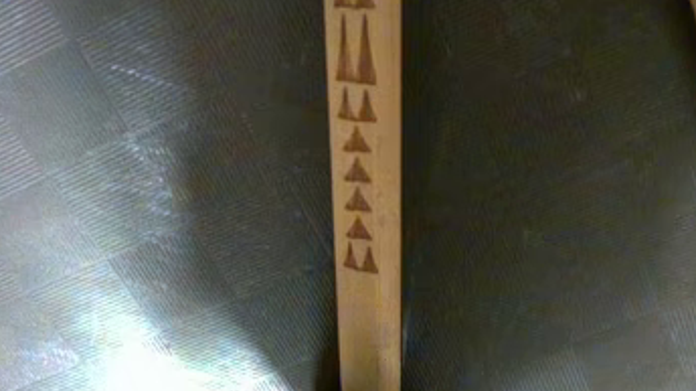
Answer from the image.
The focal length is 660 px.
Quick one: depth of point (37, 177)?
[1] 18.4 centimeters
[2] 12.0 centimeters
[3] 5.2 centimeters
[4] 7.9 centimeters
4

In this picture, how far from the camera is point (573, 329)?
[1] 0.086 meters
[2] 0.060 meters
1

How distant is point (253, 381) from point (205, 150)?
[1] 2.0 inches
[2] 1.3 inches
2

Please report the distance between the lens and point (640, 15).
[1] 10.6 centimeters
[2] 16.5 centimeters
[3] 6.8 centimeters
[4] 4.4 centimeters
3

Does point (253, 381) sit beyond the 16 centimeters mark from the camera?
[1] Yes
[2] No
2

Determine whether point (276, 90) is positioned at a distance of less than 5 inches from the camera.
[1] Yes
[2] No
1

